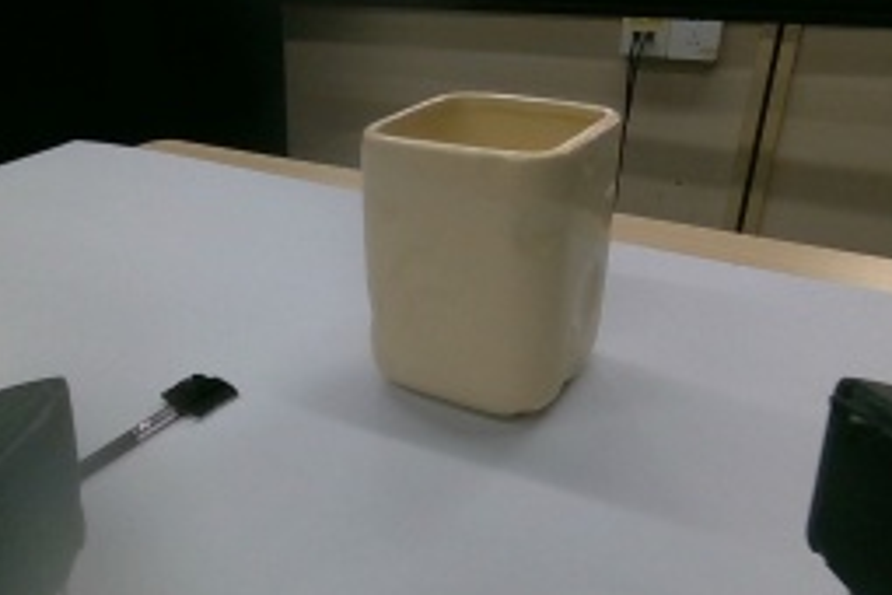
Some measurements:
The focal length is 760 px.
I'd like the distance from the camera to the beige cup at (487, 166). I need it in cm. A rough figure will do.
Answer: Around 25 cm.
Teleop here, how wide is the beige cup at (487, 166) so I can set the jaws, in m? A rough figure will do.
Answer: I'd put it at 0.10 m.
